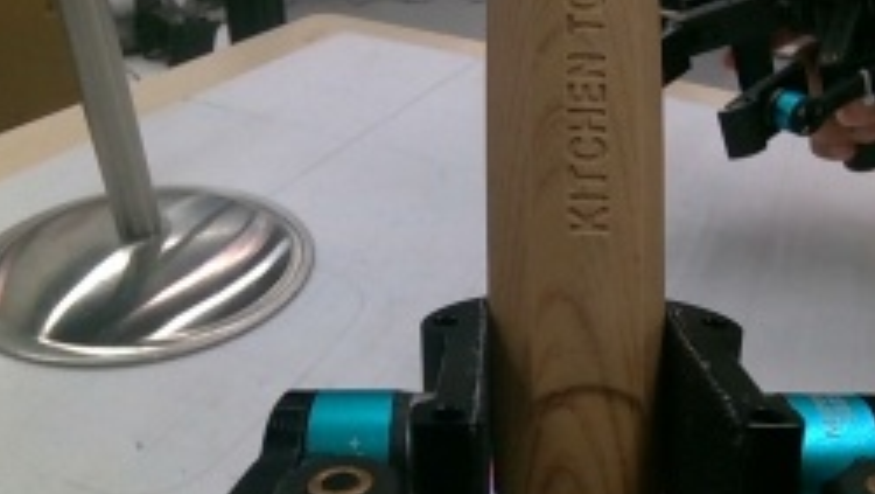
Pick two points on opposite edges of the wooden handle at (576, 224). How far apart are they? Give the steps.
Real size ≈ 2.0 cm
Edge pixels: (488, 224), (659, 224)
Size in the image = 659 − 488 = 171 px
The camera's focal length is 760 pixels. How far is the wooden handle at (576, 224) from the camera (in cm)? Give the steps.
Distance = focal length × real size / size in the image = 760 × 2.0 / 171 = 8.9 cm
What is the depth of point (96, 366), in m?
0.289
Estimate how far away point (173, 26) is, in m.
2.189
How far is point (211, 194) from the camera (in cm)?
39.3
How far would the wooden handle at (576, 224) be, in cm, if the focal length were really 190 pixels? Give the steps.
Distance = focal length × real size / size in the image = 190 × 2.0 / 171 = 2.2 cm
